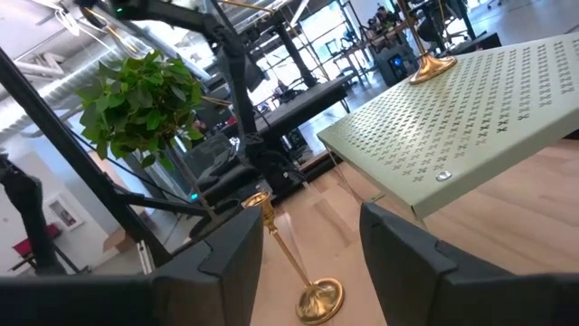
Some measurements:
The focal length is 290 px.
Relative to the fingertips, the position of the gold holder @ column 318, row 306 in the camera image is lower.
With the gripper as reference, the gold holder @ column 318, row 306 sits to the right.
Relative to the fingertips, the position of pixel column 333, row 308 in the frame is lower.
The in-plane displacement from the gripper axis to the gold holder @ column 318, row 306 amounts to 2.8 cm to the right and 22.9 cm down.
